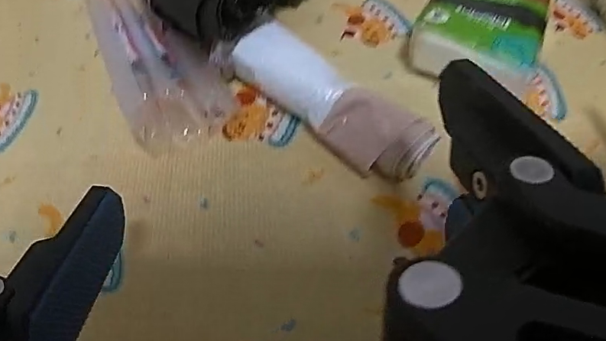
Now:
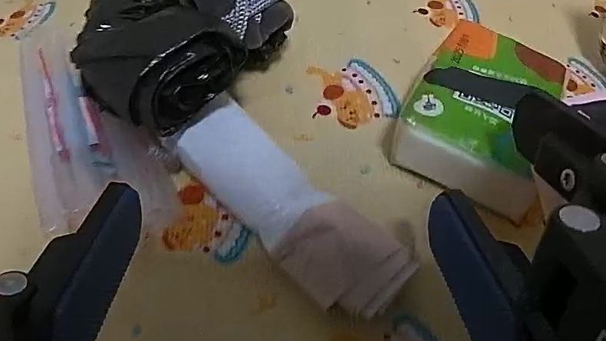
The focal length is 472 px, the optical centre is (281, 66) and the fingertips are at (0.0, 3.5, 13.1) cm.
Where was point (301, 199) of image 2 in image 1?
[338, 86]
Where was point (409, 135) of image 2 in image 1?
[423, 40]
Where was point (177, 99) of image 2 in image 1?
[237, 8]
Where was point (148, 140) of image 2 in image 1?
[210, 47]
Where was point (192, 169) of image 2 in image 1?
[244, 74]
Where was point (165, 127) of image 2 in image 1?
[225, 34]
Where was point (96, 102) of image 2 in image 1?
[163, 21]
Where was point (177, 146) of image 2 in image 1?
[233, 54]
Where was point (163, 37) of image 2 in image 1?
out of view
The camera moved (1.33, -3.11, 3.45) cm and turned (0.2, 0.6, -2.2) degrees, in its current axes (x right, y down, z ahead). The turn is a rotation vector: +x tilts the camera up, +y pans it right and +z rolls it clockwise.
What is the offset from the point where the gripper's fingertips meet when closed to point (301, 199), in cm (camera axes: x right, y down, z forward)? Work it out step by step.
Same point in image 1: (338, 86)
Lens distortion: small
Without the rotation = (338, 86) rotated by (-0.2, -0.6, 2.2) degrees = (332, 90)
Shift in y = 90 - 199 = -109 px
Pixels from centre = 90 - 66 = 24 px
Depth = (focal length · move down - pixels from centre · move ahead) / shift = (472 · (-3.11) - 24 · 3.45) / (-109) = (-1467.92 - 82.8) / (-109) = -1550.72 / (-109) = 14.2 cm
Right of the camera = (x - centre x) · depth / focal length = (301 - 281) · 14.2 / 472 = 0.6 cm
Down from the camera = (y - centre y) · depth / focal length = (199 - 66) · 14.2 / 472 = 4.0 cm
From the fingertips = (right, down, depth) - fingertips = (0.6, 4.0, 14.2) - (0.0, 3.5, 13.1) = (0.6, 0.5, 1.1) cm
Between the fingers? maybe
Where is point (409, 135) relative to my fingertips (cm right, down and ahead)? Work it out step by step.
Same point in image 1: (423, 40)
Lens distortion: small
Without the rotation = (423, 40) rotated by (-0.2, -0.6, 2.2) degrees = (418, 47)
Shift in y = 47 - 135 = -88 px
Pixels from centre = 47 - 66 = -19 px
Depth = (focal length · move down - pixels from centre · move ahead) / shift = (472 · (-3.11) - (-19) · 3.45) / (-88) = (-1467.92 - (-65.55)) / (-88) = -1402.37 / (-88) = 15.9 cm
Right of the camera ≈ 4.5 cm
Down from the camera ≈ 2.4 cm
From the fingertips = (right, down, depth) - fingertips = (4.5, 2.4, 15.9) - (0.0, 3.5, 13.1) = (4.5, -1.1, 2.8) cm
Between the fingers? no
